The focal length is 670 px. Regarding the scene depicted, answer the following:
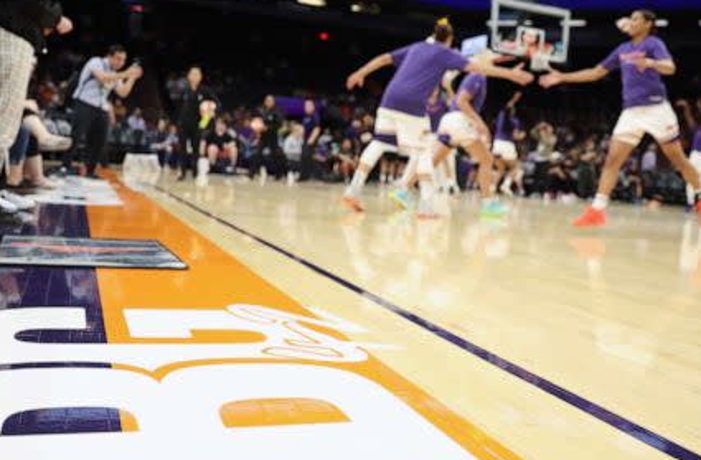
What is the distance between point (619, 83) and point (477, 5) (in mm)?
5934

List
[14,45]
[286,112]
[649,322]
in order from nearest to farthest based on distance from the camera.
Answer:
[649,322]
[14,45]
[286,112]

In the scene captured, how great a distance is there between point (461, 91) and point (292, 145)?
27.2 feet

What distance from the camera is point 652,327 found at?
196 cm

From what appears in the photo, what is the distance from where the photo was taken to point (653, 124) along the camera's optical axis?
18.0 feet

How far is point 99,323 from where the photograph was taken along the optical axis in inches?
57.6

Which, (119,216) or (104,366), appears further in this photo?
(119,216)

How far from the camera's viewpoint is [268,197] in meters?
6.86

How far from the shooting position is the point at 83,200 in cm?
450

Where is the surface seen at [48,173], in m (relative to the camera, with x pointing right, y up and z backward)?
(-3.57, 0.66, -7.71)

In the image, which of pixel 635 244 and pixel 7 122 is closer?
pixel 7 122

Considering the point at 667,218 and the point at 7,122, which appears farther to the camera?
the point at 667,218

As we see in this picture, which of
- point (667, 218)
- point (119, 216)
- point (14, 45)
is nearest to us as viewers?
point (14, 45)

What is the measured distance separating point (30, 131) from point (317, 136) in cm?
961

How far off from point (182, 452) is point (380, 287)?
140cm

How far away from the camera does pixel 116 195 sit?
532 centimetres

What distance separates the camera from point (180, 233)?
10.6ft

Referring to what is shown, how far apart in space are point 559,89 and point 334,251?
25183mm

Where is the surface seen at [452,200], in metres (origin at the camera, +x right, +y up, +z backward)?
(1.44, 0.43, -9.68)

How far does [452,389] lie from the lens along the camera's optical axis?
1.26m

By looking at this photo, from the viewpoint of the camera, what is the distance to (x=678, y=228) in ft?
22.4

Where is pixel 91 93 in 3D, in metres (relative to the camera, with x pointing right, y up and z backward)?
(-2.60, 1.37, -6.54)

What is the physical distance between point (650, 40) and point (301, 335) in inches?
196
